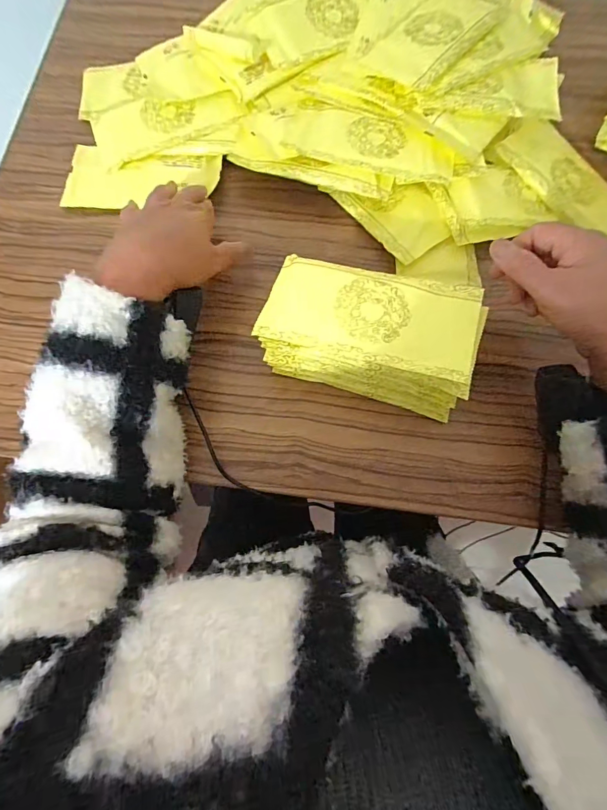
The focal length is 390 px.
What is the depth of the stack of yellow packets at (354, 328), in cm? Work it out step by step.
Endpoints: (260, 310), (476, 358)
True size ~ 19.6 cm
Size in the image = sqrt((476 - 260)**2 + (358 - 310)**2) = 221 px
Distance from the camera = focal length * true size / size in the image = 390 * 19.6 / 221 = 34.6 cm
